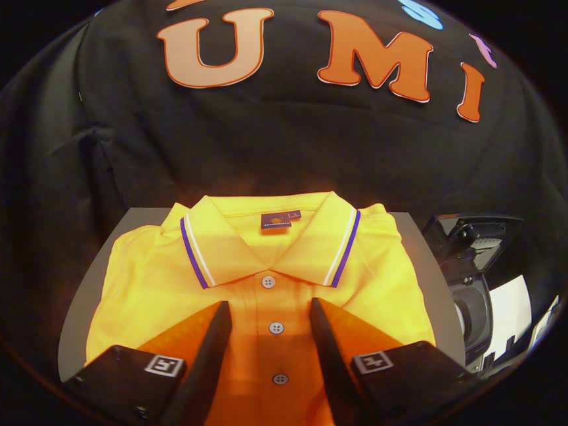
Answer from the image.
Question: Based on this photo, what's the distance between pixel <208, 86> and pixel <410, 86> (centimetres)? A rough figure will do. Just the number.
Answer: 61

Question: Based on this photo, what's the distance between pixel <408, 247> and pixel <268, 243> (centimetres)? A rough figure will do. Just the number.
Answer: 16

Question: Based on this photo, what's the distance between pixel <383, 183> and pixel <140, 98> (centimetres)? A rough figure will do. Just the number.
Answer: 92

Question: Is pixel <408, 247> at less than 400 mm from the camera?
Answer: Yes

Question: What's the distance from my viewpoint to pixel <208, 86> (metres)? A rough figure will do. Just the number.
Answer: 0.49

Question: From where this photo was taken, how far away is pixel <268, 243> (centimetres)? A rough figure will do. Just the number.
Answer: 19

